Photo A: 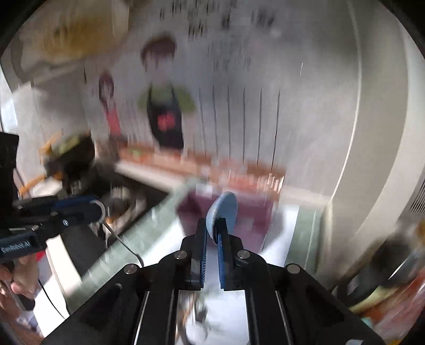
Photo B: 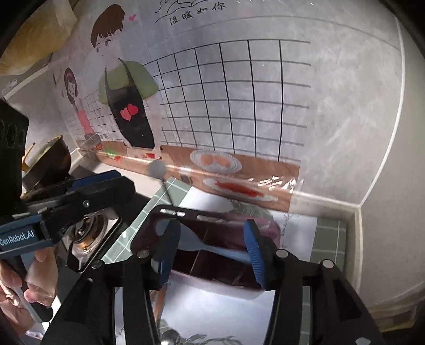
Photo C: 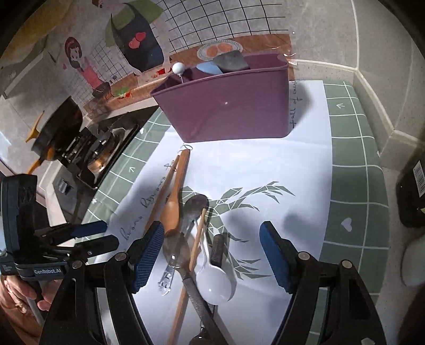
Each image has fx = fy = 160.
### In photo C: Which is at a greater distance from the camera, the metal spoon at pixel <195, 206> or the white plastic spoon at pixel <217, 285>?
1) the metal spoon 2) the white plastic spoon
1) the metal spoon

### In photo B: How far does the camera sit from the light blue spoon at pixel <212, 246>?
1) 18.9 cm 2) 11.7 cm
1) 18.9 cm

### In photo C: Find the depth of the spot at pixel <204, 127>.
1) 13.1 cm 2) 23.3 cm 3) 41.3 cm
2) 23.3 cm

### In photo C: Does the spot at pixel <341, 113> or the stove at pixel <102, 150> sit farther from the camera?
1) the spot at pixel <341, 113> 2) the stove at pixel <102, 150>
2) the stove at pixel <102, 150>

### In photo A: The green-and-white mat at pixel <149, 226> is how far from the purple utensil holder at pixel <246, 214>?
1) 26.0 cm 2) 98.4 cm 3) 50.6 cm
1) 26.0 cm

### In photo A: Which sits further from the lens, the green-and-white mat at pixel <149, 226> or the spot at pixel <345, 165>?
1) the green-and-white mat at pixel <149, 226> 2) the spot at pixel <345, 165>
1) the green-and-white mat at pixel <149, 226>

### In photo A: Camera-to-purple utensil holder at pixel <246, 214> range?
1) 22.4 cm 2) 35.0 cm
2) 35.0 cm

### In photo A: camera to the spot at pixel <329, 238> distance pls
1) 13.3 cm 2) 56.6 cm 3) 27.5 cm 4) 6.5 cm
3) 27.5 cm

